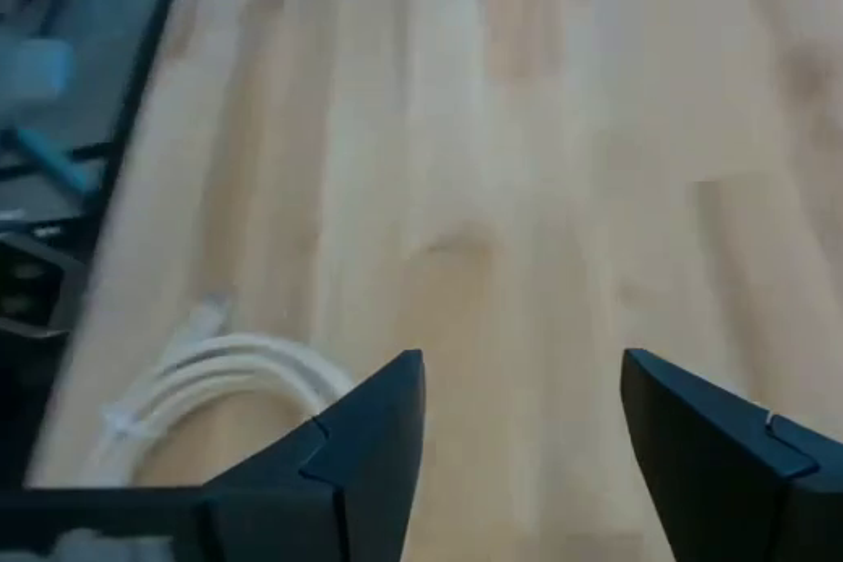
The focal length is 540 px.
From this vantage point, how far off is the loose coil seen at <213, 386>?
246 millimeters
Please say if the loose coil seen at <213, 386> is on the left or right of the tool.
Left
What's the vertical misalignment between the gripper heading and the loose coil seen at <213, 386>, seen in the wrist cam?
72 millimeters down
